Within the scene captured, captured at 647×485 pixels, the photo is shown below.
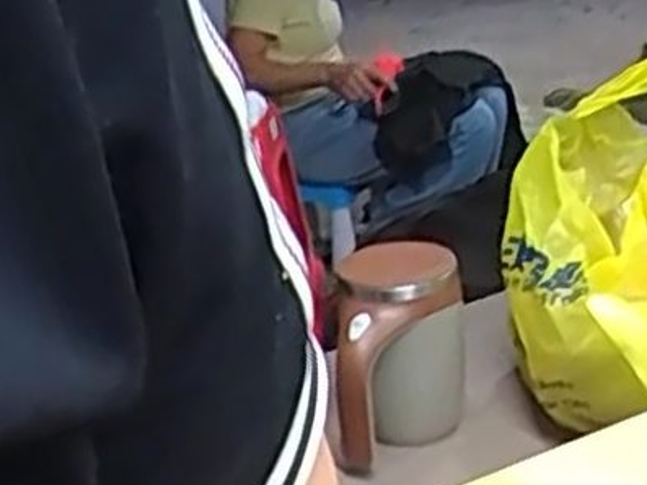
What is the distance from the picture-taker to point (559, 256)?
32.29 inches

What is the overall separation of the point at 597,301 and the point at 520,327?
9.5 cm

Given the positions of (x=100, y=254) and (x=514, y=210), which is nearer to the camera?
(x=100, y=254)

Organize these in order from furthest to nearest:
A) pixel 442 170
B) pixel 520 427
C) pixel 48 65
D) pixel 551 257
pixel 442 170
pixel 520 427
pixel 551 257
pixel 48 65

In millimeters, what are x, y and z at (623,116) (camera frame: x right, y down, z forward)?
(252, -107, 986)

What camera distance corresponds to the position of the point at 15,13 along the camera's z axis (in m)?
0.168

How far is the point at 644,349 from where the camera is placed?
2.461 feet

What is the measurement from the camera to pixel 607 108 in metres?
1.007

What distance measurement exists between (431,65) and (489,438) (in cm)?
178.3

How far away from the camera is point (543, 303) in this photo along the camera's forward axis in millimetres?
808

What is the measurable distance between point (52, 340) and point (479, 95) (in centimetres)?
237.9

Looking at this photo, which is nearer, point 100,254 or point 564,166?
point 100,254

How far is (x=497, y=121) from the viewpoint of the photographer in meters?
2.466

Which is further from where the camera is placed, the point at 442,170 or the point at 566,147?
the point at 442,170

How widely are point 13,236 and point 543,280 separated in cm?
67.4

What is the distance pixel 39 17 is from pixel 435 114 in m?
2.425

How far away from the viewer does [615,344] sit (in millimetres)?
762

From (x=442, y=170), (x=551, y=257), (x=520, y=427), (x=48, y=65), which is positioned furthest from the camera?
(x=442, y=170)

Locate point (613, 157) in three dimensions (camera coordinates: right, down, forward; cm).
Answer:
(24.3, -7.2, 98.4)

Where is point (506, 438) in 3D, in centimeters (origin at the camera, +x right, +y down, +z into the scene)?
(14.1, 15.2, 91.0)

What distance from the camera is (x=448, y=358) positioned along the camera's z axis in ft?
2.860

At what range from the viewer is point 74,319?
169mm
